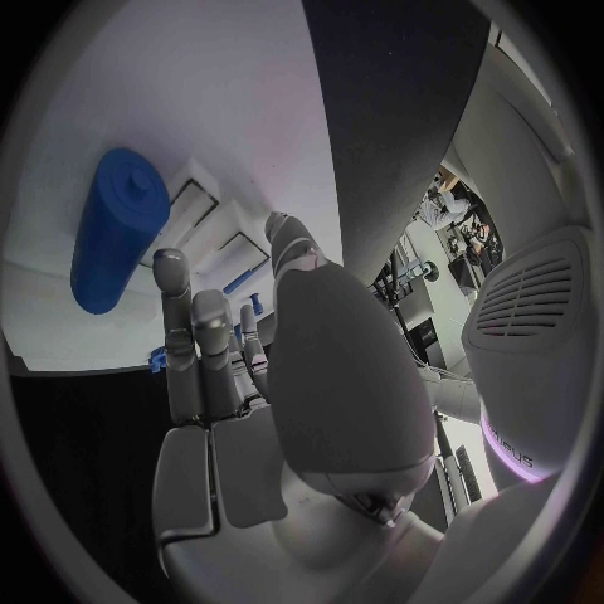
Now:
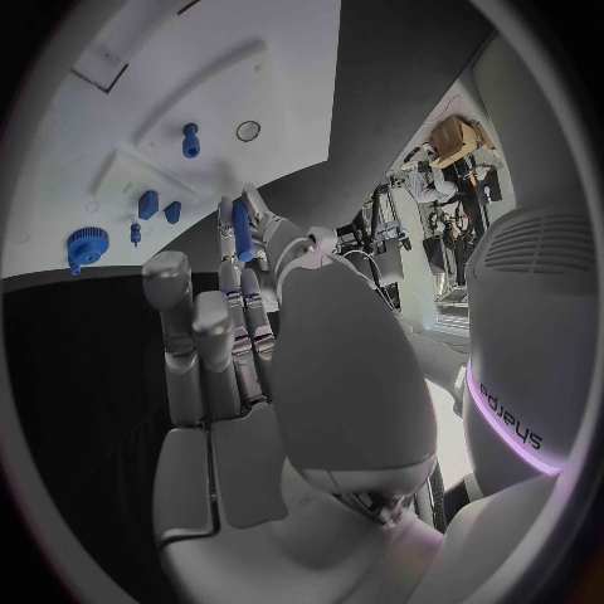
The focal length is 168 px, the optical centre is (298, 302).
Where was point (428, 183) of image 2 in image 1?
[441, 207]
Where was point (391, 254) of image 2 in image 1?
[418, 293]
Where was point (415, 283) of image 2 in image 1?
[448, 310]
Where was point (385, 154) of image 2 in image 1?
[389, 241]
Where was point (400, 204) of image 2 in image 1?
[419, 238]
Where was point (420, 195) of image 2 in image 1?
[436, 222]
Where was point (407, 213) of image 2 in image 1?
[427, 243]
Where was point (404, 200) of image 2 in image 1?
[422, 232]
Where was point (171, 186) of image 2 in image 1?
[236, 317]
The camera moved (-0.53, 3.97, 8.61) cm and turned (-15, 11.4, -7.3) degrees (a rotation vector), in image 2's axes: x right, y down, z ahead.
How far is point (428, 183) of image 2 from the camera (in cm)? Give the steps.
In image 1: (441, 207)
Lens distortion: too large to triangulate
Estimated depth ≈ 165.2 cm
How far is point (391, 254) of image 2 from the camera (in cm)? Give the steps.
In image 1: (418, 293)
Lens distortion: too large to triangulate
Estimated depth ≈ 144.2 cm
